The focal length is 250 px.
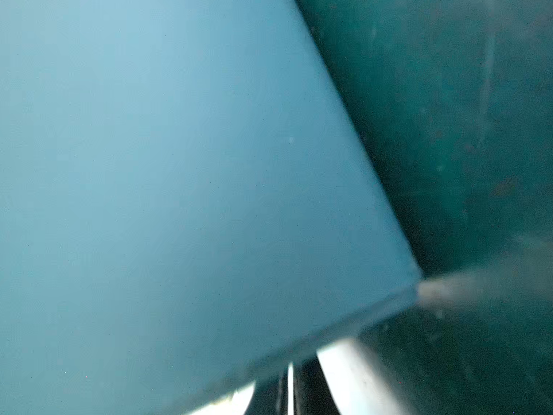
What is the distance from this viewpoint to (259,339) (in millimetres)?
47

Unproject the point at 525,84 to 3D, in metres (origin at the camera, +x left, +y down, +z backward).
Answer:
(-0.034, -0.016, -0.032)

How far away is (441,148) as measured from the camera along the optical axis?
0.044m

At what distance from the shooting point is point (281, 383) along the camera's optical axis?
0.221 ft

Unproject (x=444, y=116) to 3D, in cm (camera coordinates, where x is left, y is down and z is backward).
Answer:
(-3.0, -1.5, -4.2)

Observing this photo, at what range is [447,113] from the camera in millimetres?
42

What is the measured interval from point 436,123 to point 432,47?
0.012 metres

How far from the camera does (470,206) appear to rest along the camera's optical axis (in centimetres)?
4.1

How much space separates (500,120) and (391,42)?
0.026 m

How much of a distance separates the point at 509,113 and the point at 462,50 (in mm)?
12

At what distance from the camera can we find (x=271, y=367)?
0.157 feet

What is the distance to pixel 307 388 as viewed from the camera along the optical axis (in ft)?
0.215

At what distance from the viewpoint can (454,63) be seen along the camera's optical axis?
0.039 m

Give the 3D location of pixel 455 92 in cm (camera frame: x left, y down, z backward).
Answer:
(-3.0, -1.8, -4.0)

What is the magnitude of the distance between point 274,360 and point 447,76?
0.187ft

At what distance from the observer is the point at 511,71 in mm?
33

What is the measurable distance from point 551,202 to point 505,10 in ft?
0.084
